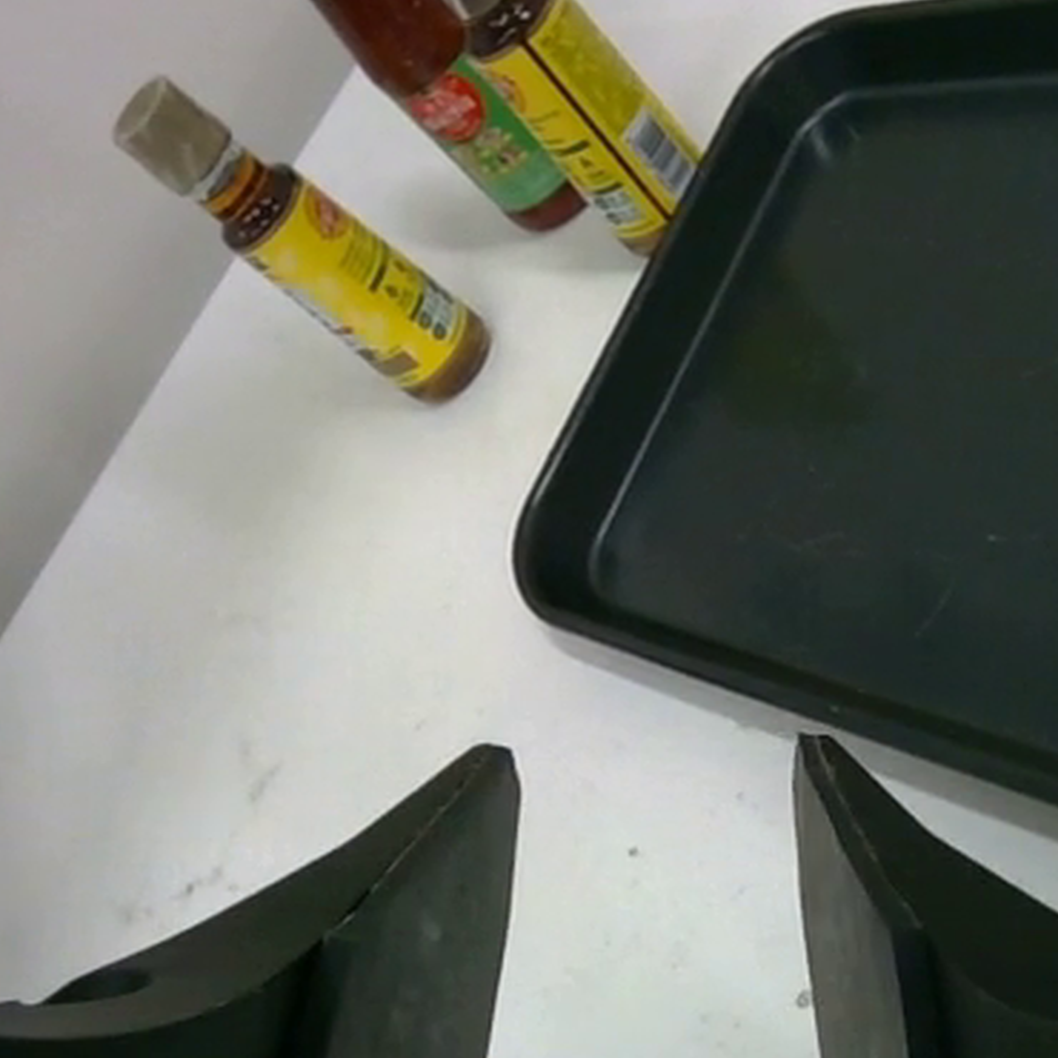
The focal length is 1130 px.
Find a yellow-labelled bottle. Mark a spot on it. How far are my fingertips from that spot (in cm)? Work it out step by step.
Where the fingertips would meet: at (653, 765), depth ~ 14.9 cm
Yellow-labelled bottle: at (290, 230), depth ~ 39.4 cm
Ahead = object depth - fingertip depth = 39.4 - 14.9 = 24.5 cm
Right of the fingertips ~ -13.6 cm
Down from the fingertips ~ -15.6 cm
Straight-line distance = sqrt(ahead**2 + right**2 + down**2) = sqrt(24.5**2 + (-13.6)**2 + (-15.6)**2) = 32.1 cm
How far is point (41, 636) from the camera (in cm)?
59.0
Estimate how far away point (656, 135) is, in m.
0.39
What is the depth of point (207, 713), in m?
0.48
